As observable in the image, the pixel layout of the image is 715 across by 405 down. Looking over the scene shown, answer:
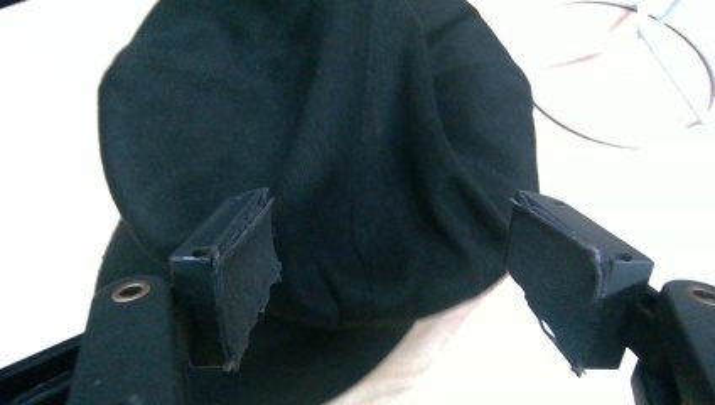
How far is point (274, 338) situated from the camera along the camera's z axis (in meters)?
0.188

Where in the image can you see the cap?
(338,144)
